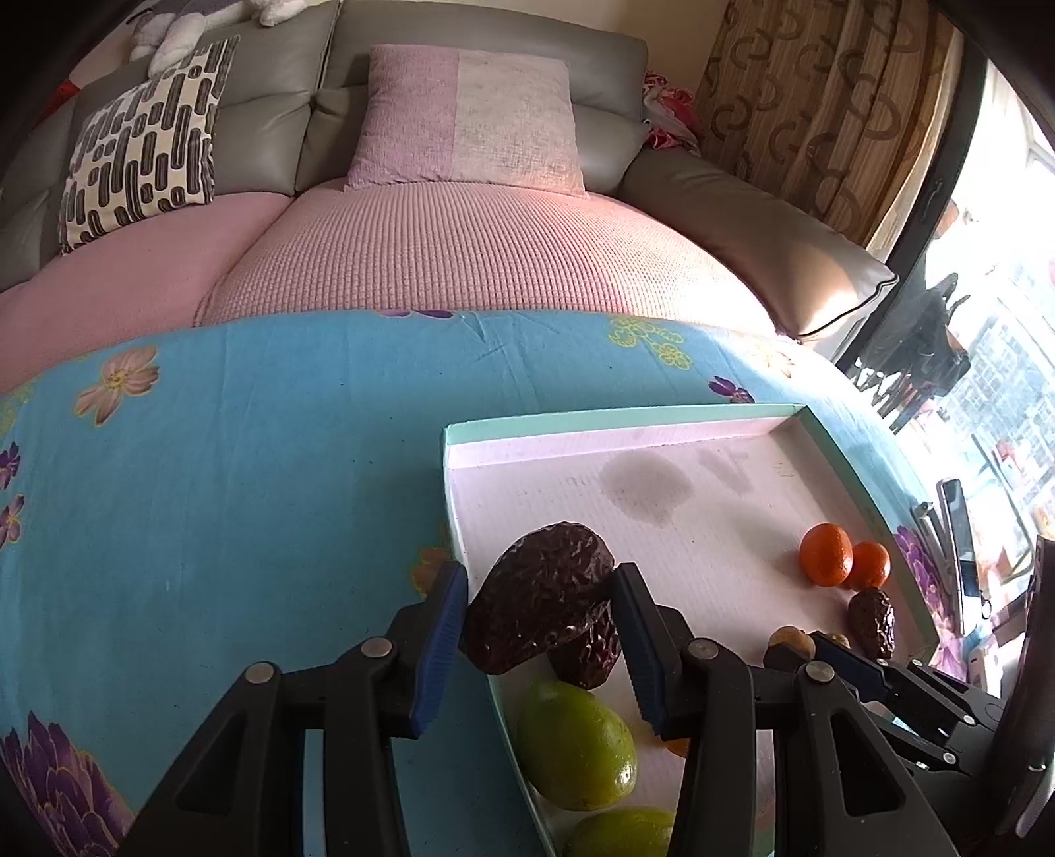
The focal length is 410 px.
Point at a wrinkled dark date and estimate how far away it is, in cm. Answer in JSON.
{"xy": [544, 591], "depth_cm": 11.5}
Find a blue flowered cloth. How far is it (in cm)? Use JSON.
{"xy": [214, 501], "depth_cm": 15.6}
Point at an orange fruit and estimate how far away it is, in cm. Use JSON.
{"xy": [825, 552], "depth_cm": 18.9}
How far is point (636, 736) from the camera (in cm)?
13.8
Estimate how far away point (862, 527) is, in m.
0.24
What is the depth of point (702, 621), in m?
0.18
